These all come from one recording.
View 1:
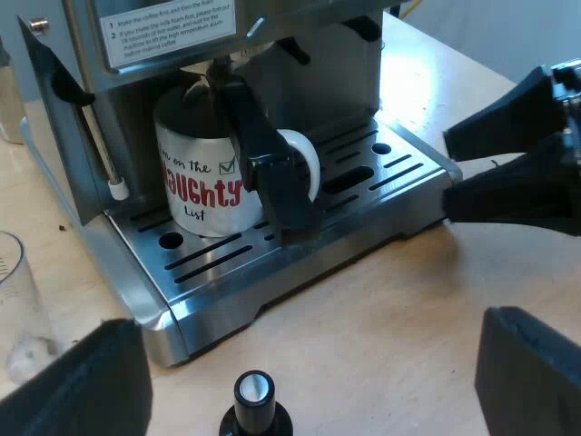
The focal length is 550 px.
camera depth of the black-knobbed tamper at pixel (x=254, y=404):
323 mm
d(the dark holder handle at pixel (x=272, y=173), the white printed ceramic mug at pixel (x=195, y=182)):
128 mm
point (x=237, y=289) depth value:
402 mm
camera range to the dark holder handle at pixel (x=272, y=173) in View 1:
278 mm
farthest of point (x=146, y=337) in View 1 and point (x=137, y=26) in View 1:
point (x=146, y=337) in View 1
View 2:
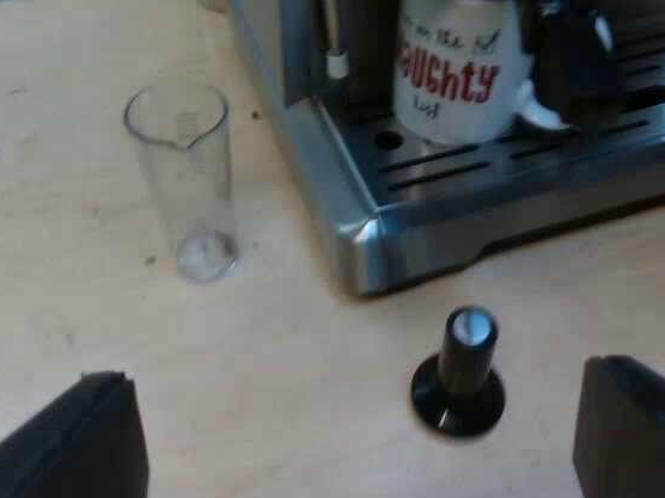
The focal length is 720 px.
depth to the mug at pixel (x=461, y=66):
394 mm
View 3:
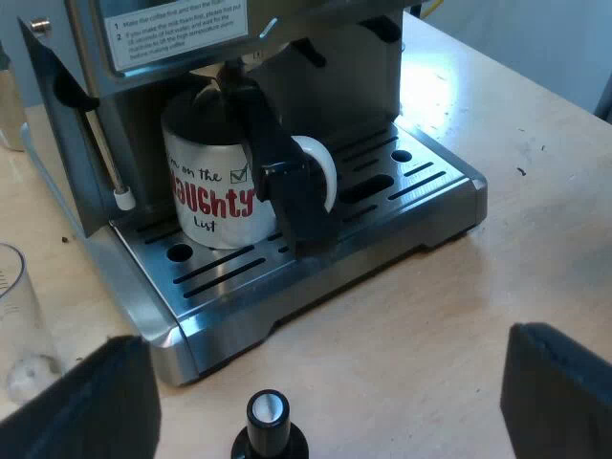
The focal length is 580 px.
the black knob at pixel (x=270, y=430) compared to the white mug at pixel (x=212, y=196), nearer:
the black knob
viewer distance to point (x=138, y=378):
109 mm
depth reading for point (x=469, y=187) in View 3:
497 mm
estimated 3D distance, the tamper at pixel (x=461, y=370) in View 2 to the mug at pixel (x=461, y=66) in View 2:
165 mm
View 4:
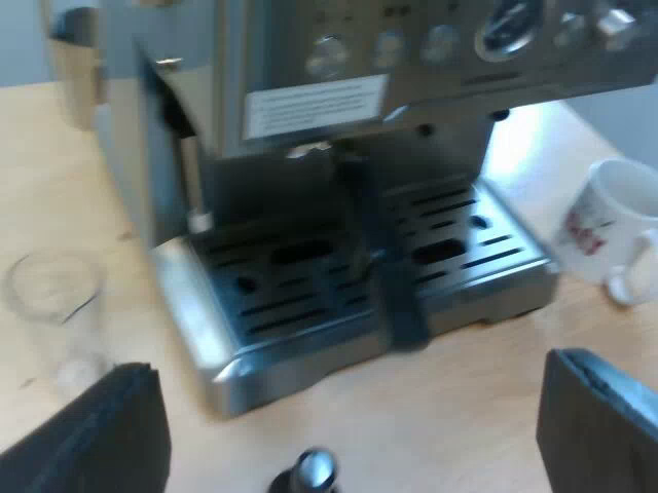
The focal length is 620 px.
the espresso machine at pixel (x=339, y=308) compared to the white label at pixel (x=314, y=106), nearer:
the white label
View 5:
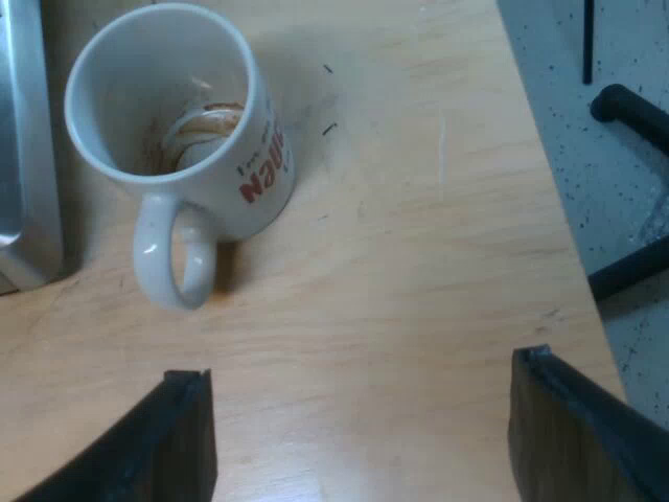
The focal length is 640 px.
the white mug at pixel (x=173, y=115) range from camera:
343 mm
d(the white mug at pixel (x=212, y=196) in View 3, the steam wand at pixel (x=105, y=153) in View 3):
77 mm
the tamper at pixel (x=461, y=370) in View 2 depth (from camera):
345 mm
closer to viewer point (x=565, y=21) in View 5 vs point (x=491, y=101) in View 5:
point (x=491, y=101) in View 5
